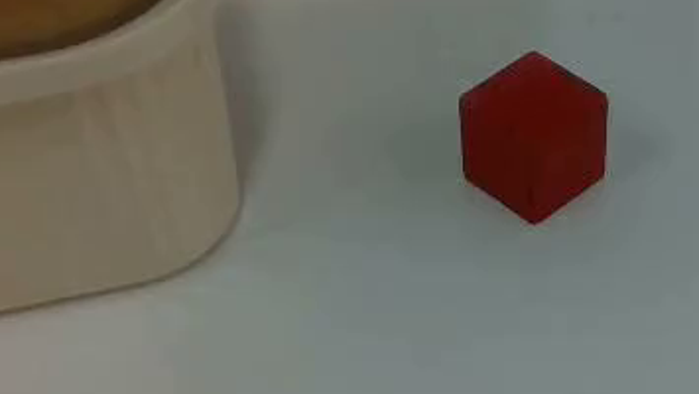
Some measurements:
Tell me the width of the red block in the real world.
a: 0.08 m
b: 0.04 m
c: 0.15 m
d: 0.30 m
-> a
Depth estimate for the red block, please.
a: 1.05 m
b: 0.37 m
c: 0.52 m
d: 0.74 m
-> c
